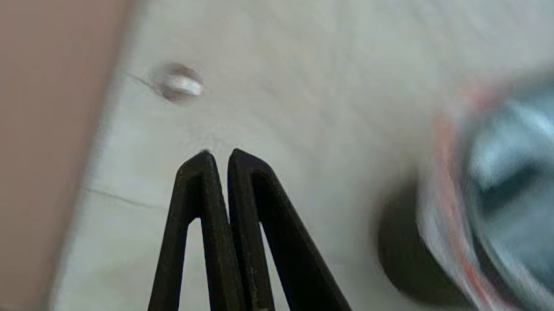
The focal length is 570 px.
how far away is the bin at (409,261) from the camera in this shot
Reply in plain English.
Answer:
The distance between the lens and the bin at (409,261) is 71.7 centimetres.
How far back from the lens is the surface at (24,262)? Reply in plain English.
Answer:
The estimated depth of the surface at (24,262) from the camera is 56.8 centimetres.
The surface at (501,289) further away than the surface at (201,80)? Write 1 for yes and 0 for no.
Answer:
0
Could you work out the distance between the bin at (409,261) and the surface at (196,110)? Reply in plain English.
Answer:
Between the bin at (409,261) and the surface at (196,110), the distance is 34.2 centimetres.
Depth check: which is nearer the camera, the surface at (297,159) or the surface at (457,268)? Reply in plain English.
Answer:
In the depth comparison of the surface at (297,159) and the surface at (457,268), the closer one is the surface at (457,268).
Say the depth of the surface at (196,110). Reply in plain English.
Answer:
From the viewpoint of this photo, the surface at (196,110) is 80.0 centimetres away.
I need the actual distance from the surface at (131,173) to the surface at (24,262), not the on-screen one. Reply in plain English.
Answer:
In the real scene, the surface at (131,173) and the surface at (24,262) are separated by 22.1 centimetres, point to point.
